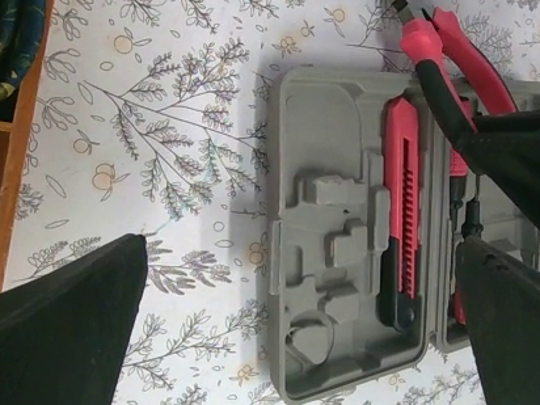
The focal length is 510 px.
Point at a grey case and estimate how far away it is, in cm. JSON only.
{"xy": [329, 197], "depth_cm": 30.8}
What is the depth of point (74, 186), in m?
0.251
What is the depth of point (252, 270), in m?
0.309
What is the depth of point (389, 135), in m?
0.339
